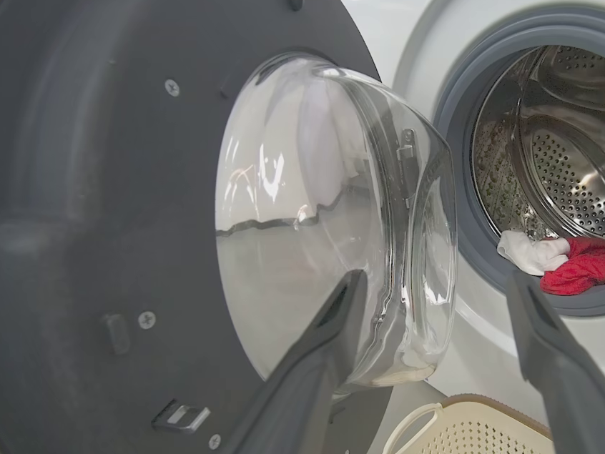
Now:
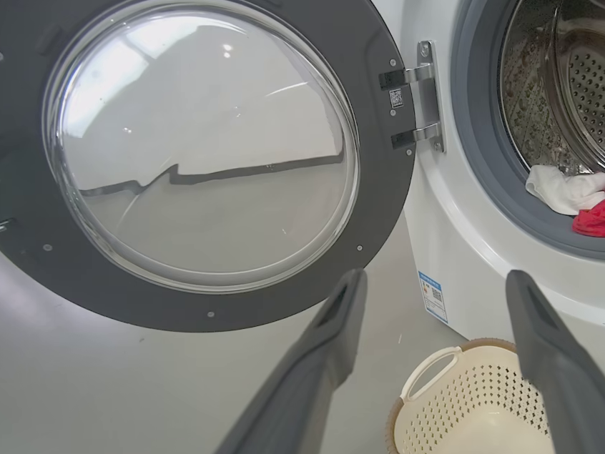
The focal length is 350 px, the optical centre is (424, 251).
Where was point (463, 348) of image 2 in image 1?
[443, 404]
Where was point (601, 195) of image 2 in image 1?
[563, 258]
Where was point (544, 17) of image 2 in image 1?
[510, 104]
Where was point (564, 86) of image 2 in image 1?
[529, 161]
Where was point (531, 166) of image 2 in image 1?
[502, 232]
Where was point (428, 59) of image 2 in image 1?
[411, 142]
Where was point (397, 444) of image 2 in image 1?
out of view
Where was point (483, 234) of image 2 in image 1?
[460, 292]
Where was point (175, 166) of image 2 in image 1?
moved
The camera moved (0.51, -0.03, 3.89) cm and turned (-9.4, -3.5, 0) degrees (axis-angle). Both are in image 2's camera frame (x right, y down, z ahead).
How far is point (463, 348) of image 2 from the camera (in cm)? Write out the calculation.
Same point in image 1: (443, 404)
Lens distortion: small
With the camera's turn undone = (443, 404) rotated by (9.4, 3.5, 0) degrees = (463, 340)
Parallax in y = 340 - 348 = -8 px, too small to triangulate
Depth by eye ≈ 52.1 cm
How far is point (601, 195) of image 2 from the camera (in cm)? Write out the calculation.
Same point in image 1: (563, 258)
Lens distortion: small
With the camera's turn undone = (563, 258) rotated by (9.4, 3.5, 0) degrees = (590, 200)
Parallax in x = 590 - 601 = -11 px
Pixels from centre = 590 - 424 = 166 px
Depth = (focal length × move right - pixels from centre × move ahead) / parallax = (350 × 0.51 - 166 × 3.89) / (-11) = (178.5 - 645.74) / (-11) = -467.24 / (-11) = 42.5 cm
